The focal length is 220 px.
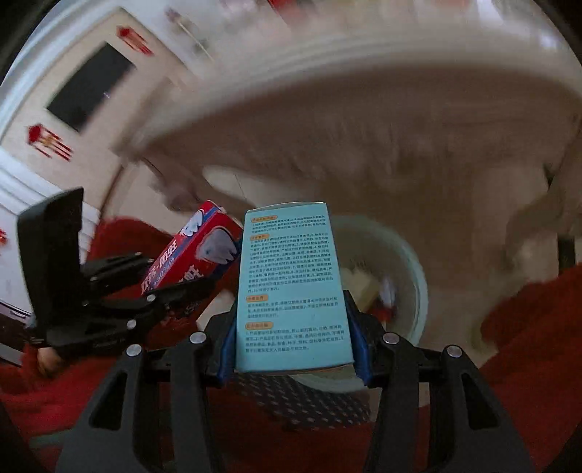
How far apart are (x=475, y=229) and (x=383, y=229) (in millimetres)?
327

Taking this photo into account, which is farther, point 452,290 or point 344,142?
point 452,290

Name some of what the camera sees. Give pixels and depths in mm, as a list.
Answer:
- teal box (291, 287): 93 mm

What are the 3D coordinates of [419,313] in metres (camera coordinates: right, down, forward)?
(0.151, 0.091, 0.231)

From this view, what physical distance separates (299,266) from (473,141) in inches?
8.55

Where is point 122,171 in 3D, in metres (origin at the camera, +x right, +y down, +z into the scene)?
(-2.289, -0.895, 2.205)

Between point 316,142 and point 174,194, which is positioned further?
point 174,194

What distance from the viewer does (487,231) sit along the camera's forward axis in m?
0.39

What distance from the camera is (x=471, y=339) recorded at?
1.081 ft

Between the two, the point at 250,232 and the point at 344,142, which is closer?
the point at 250,232

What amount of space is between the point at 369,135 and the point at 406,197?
1.264 feet

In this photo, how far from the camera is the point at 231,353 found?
0.07m

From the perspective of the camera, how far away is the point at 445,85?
0.362 ft

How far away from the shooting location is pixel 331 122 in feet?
0.60

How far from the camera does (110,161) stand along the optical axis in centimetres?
198.0

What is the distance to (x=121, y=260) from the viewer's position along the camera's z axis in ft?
0.53

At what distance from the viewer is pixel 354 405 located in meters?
0.27

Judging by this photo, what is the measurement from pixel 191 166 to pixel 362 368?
0.41 meters
